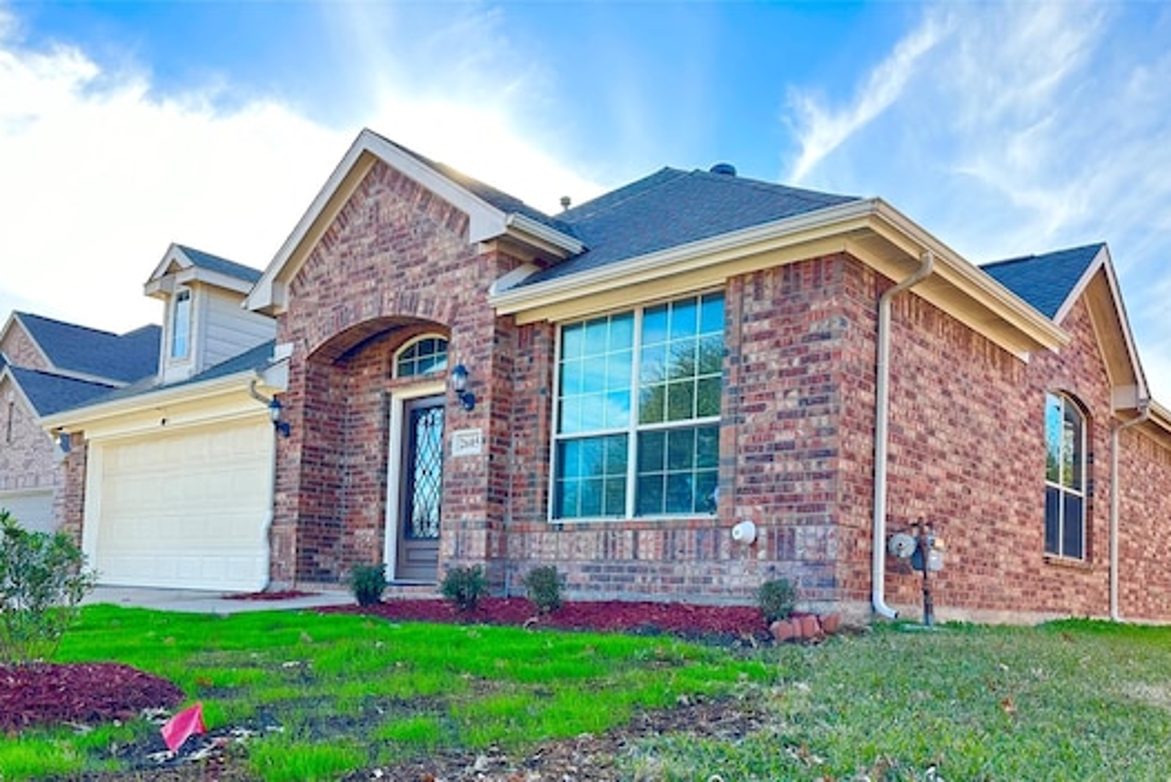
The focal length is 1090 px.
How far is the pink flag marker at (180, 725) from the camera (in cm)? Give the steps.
Edge pixels: (163, 741), (203, 712)
Real size across the line of sight ≈ 20.8 cm
Size in pixels = √((203 − 163)² + (741 − 712)²) = 49 px
Depth = focal length × real size ÷ size in pixels = 1090 × 20.8 ÷ 49 = 462.7 cm
